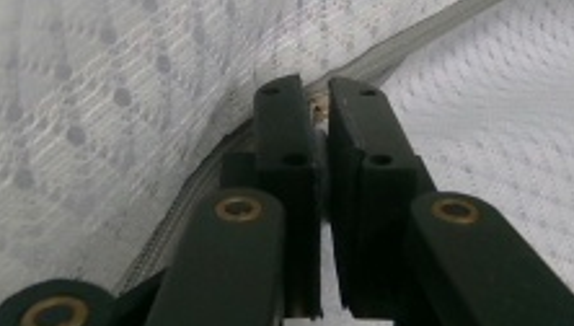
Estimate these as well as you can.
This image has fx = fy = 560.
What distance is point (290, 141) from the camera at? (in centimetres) 9.3
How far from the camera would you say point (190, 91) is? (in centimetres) 11.0
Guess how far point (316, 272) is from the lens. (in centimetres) 9.0
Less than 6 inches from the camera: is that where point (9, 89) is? Yes.
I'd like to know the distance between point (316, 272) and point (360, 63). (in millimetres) 68
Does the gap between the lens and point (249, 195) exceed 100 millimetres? No.
